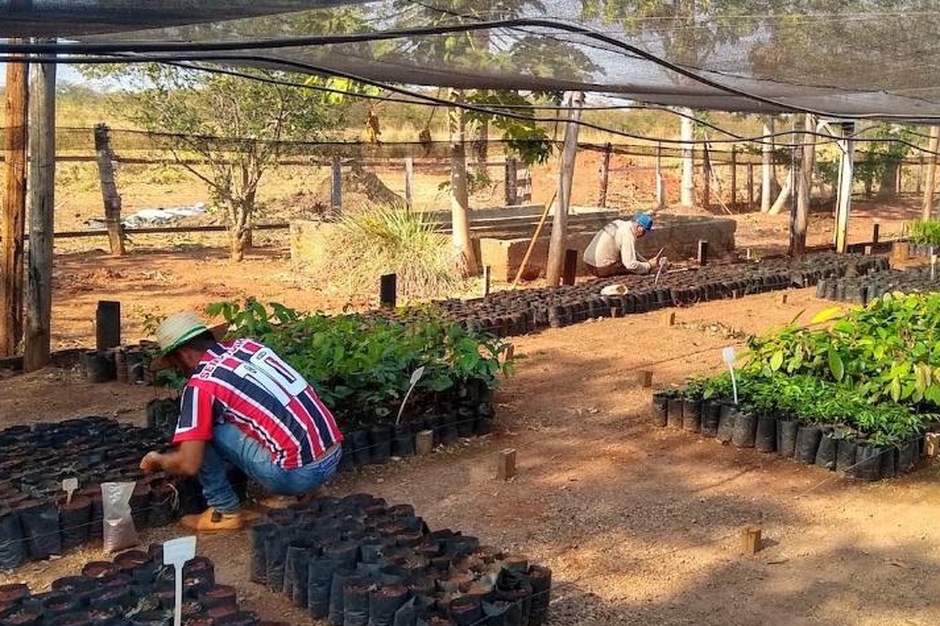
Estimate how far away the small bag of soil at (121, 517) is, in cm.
402.7
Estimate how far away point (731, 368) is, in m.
5.230
